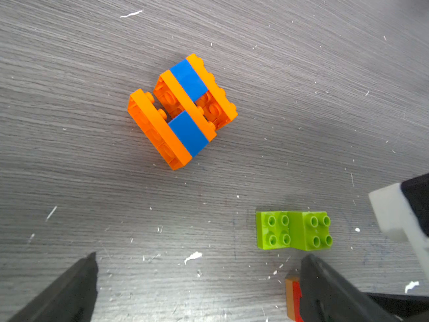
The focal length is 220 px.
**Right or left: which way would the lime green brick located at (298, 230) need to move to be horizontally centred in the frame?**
Left

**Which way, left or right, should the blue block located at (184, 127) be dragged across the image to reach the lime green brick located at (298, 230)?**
Right

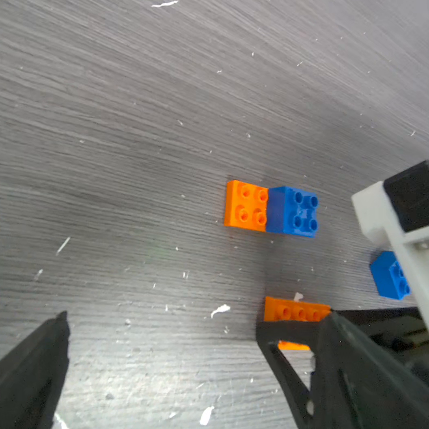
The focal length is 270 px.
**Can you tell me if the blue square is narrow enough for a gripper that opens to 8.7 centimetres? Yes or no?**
Yes

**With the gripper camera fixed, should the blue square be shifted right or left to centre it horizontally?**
Left

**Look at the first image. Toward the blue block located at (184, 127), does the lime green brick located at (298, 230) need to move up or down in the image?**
Up

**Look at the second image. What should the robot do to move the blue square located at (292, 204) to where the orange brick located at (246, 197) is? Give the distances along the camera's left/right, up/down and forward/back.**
3.3 centimetres left, 0.4 centimetres up and 0.4 centimetres forward

